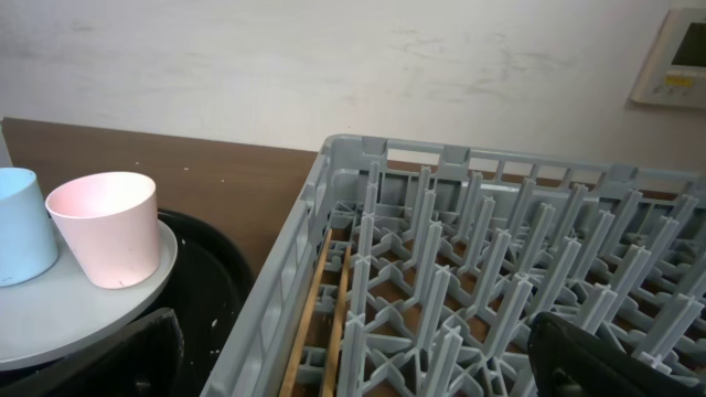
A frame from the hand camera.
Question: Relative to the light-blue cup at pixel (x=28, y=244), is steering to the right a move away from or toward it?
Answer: away from

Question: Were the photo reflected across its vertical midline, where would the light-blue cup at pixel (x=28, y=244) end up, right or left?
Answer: right

